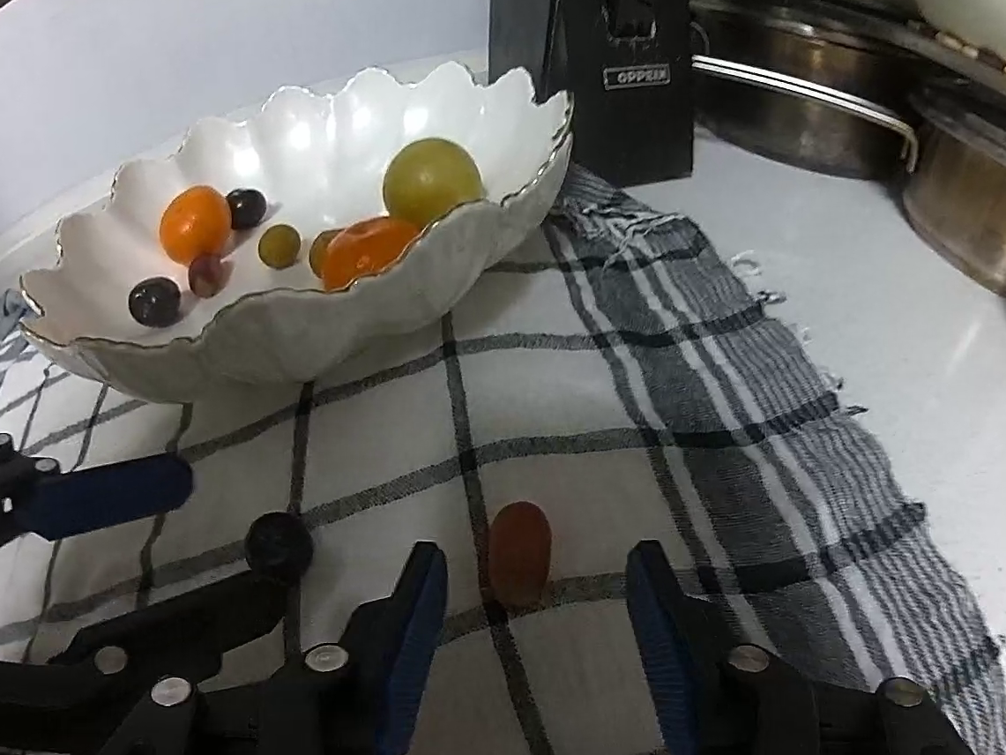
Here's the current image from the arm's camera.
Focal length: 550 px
Next: the dark round fruit at 278,548 or the white scalloped bowl at 441,93, which is closer to the camera? Tell me briefly. Answer: Looks like the dark round fruit.
Tell me which of the black knife block at 631,123 and the checked cloth at 749,420 is more distant from the lens. Answer in a sentence. Answer: The black knife block is the more distant one.
Looking at this photo, what's the depth of the small red oblong fruit at 520,552? Roughly is fine. Tell me briefly. Answer: 6 inches, roughly.
